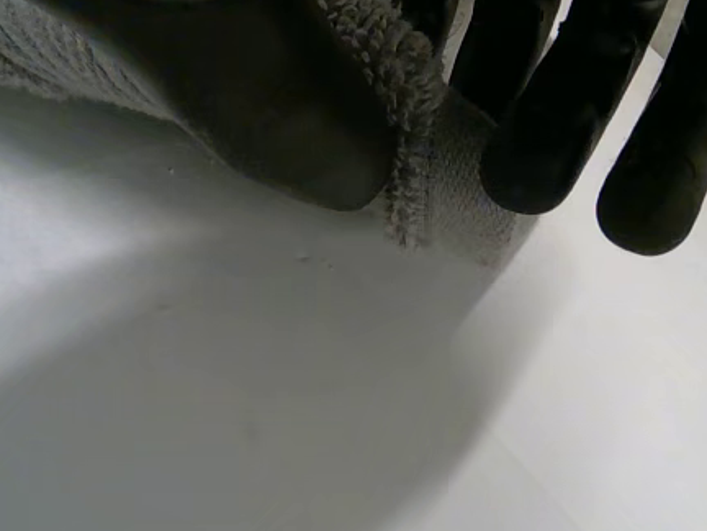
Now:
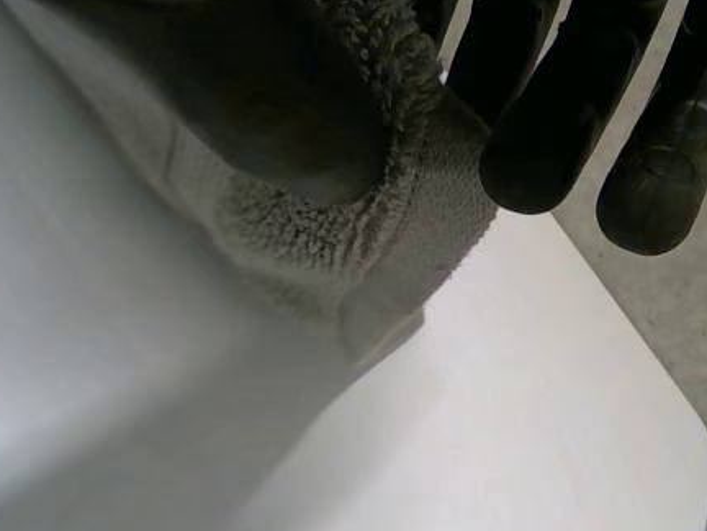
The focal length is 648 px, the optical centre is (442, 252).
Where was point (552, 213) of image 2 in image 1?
hidden
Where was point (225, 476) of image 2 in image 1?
[458, 370]
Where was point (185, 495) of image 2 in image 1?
[414, 398]
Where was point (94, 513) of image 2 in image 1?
[292, 427]
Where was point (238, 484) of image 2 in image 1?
[478, 381]
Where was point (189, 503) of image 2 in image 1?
[422, 410]
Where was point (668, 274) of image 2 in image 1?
out of view
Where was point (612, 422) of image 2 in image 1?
out of view
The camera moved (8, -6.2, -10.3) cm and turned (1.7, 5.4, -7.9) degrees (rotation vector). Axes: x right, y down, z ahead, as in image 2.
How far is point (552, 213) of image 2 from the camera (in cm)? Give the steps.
Same point in image 1: hidden, so can't triangulate
Estimated depth: about 76.2 cm
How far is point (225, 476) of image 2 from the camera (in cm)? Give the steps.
Same point in image 1: (458, 370)
Lens distortion: small
With the camera's turn undone = (458, 370) rotated by (-1.7, -5.4, 7.9) degrees = (379, 387)
Disparity in x = 379 - 225 = 154 px
Pixels from centre = 379 - 442 = -63 px
Depth = (focal length * move right - pixels from centre * move ahead) / disparity = (648 * 8 - (-63) * (-10.3)) / 154 = (5184 - 648.9) / 154 = 4535.1 / 154 = 29.4 cm
